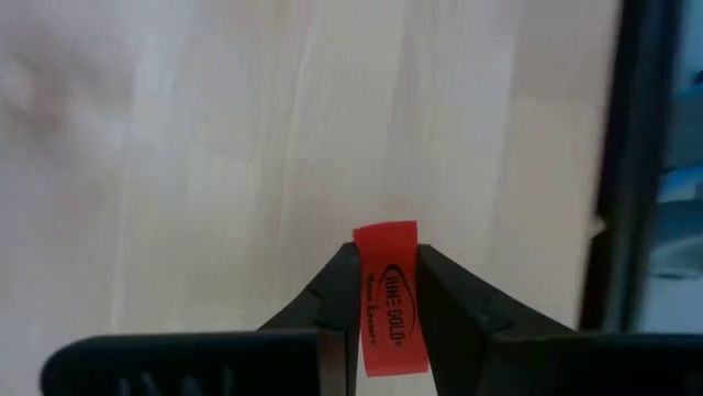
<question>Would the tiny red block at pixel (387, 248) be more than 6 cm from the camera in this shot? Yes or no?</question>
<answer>Yes.</answer>
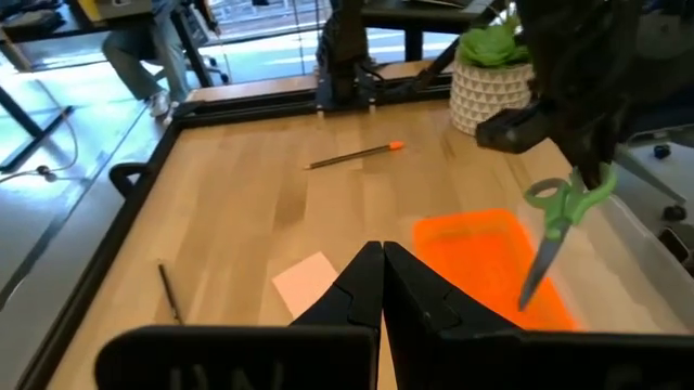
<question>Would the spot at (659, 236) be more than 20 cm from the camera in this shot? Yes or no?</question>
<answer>Yes.</answer>
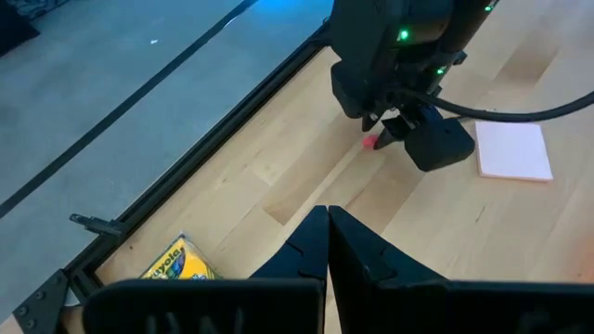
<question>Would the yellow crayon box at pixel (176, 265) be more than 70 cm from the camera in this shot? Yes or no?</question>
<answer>No.</answer>
